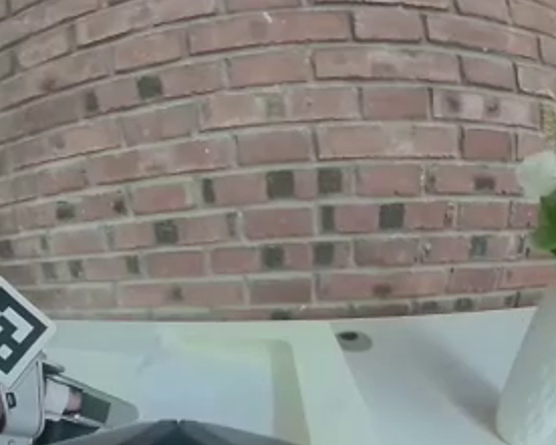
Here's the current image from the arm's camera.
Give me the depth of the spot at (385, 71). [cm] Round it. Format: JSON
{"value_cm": 47}

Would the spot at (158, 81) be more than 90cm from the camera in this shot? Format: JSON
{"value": false}

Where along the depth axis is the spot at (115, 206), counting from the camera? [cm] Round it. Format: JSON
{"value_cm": 47}

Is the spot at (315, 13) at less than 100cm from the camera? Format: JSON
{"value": true}

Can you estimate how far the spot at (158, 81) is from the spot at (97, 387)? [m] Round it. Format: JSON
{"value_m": 0.47}

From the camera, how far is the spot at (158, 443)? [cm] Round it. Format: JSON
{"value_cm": 7}

